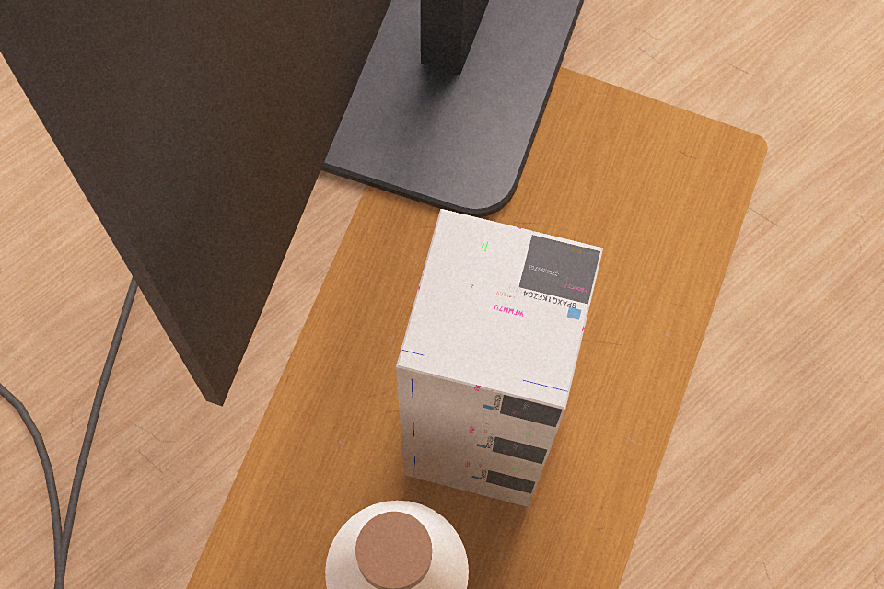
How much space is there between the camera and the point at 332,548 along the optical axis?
22.88 inches

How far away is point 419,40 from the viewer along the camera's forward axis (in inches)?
32.15

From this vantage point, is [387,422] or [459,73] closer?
[387,422]

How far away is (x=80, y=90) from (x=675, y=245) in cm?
49.5

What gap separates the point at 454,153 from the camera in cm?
79.1

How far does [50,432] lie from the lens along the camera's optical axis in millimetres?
744

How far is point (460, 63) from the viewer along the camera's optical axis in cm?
79.6

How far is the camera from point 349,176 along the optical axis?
2.590ft

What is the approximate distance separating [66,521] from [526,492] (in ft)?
0.812

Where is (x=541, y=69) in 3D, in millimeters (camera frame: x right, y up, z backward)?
(60, 136, -811)

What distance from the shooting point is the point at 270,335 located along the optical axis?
2.508ft

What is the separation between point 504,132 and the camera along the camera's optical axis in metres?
0.796

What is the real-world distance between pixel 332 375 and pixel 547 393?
24.1 cm

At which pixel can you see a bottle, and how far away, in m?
(397, 550), 0.525 m

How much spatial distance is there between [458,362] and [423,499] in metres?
0.209

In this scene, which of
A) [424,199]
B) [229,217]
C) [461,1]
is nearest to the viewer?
[229,217]

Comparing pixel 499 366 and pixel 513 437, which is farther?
pixel 513 437

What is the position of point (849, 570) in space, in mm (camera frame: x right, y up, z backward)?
(219, -148, -723)
